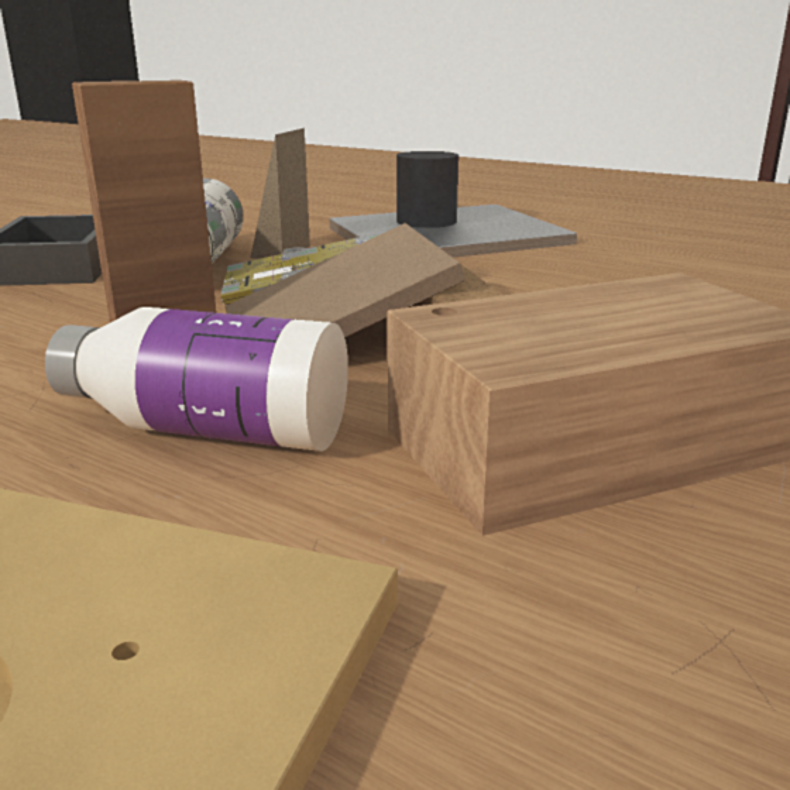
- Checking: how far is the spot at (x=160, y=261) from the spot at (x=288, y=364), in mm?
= 144
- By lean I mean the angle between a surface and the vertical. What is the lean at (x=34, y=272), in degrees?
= 0
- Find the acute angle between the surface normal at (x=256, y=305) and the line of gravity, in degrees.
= 21
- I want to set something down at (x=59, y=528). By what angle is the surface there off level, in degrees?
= 0
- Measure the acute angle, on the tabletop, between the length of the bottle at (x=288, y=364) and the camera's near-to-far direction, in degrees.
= 76
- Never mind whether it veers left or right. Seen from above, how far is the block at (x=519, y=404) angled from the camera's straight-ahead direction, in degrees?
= 68
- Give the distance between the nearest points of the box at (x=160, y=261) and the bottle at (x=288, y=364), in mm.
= 49
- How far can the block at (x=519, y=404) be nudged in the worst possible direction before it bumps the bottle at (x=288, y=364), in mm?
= 19
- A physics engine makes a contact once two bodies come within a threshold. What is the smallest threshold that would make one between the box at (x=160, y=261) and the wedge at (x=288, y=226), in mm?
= 157
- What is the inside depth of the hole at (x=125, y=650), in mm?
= 4
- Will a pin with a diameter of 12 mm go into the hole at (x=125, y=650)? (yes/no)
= no
